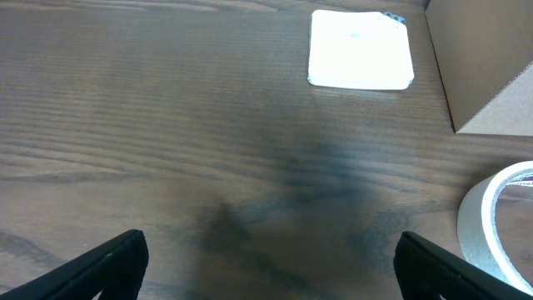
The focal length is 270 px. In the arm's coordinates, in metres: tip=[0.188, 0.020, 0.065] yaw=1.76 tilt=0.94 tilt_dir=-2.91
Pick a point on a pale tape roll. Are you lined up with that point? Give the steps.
Pale tape roll: pixel (481, 249)
Spot straight below the gripper: (273, 265)
Gap right in the image ~ 0.111 m
Gap up in the image ~ 0.006 m
Image right, in the arm's axes = (cos(yaw), sin(yaw)) = (cos(1.76), sin(1.76)) = (-0.188, 0.982)
Image up, in the arm's axes = (-sin(yaw), cos(yaw)) = (-0.982, -0.188)
Move = gap right * image right + gap up * image up = 0.111 * (-0.188, 0.982) + 0.006 * (-0.982, -0.188) = (-0.027, 0.108) m
Goal = tip + move = (0.188, 0.020) + (-0.027, 0.108) = (0.161, 0.128) m
Distance to move = sqrt((-0.027)**2 + 0.108**2) = 0.111 m
Lined up (within 0.02 m)? 0.111 >= 0.02, so no
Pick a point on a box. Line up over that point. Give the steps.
Box: pixel (480, 28)
Spot straight below the gripper: (273, 265)
Gap right in the image ~ 0.137 m
Gap up in the image ~ 0.139 m
Image right, in the arm's axes = (cos(yaw), sin(yaw)) = (cos(1.76), sin(1.76)) = (-0.188, 0.982)
Image up, in the arm's axes = (-sin(yaw), cos(yaw)) = (-0.982, -0.188)
Move = gap right * image right + gap up * image up = 0.137 * (-0.188, 0.982) + 0.139 * (-0.982, -0.188) = (-0.162, 0.108) m
Goal = tip + move = (0.188, 0.020) + (-0.162, 0.108) = (0.026, 0.128) m
Distance to move = sqrt((-0.162)**2 + 0.108**2) = 0.195 m
Lined up before moving (within 0.02 m)? 0.195 >= 0.02, so no
